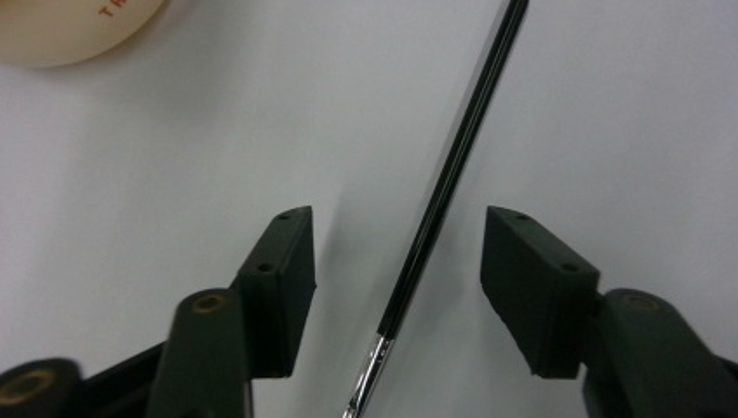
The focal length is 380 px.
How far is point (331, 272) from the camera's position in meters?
0.12

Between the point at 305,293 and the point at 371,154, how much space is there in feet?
0.17

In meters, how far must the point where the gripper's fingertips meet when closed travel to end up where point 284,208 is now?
0.04

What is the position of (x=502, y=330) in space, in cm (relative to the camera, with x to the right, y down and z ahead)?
(4.1, 3.7, 11.5)

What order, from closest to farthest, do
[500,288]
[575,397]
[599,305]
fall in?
1. [599,305]
2. [500,288]
3. [575,397]

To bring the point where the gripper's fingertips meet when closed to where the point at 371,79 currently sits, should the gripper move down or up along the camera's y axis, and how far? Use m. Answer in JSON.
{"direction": "up", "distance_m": 0.048}

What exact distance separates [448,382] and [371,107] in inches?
3.50

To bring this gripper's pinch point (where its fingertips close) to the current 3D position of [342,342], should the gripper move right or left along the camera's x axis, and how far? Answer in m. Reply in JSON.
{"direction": "left", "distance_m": 0.018}

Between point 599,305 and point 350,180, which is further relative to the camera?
point 350,180

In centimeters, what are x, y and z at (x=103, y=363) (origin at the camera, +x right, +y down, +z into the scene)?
(-8.9, 5.1, 12.5)

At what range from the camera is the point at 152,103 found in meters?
0.12

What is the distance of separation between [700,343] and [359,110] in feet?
0.32

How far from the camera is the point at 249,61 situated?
12.2 cm

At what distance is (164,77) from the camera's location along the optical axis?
12.4 cm

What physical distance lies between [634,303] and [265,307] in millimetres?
64

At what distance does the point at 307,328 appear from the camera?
0.394 ft

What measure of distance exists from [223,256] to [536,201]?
0.329ft

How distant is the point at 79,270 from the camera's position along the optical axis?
12.6 cm

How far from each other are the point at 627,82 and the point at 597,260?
0.05 meters

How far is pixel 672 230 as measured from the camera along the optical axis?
4.39 inches

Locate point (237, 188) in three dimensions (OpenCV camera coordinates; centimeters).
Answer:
(-4.3, -0.7, 12.2)

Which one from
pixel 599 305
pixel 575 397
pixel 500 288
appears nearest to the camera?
pixel 599 305

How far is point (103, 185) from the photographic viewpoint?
0.413ft

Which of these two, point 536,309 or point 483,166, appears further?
point 483,166

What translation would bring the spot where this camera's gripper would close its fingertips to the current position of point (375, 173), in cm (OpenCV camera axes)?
(-0.8, -1.9, 0.5)

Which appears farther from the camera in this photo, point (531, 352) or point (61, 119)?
point (61, 119)

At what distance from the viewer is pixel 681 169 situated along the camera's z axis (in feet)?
0.37
